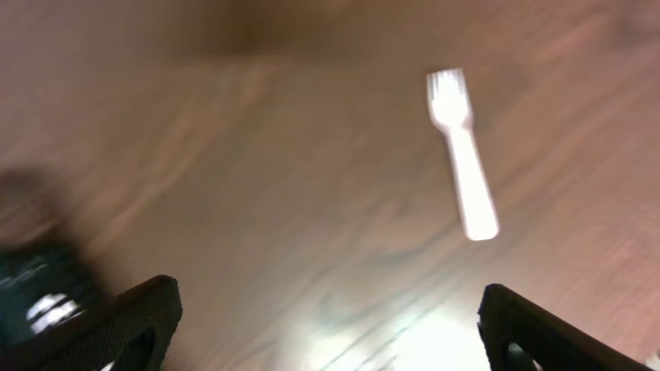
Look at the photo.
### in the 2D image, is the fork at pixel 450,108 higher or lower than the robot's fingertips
Higher

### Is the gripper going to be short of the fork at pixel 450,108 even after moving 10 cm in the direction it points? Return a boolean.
True

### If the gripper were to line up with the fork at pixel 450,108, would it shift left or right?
Right

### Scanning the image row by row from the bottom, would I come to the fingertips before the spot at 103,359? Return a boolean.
False

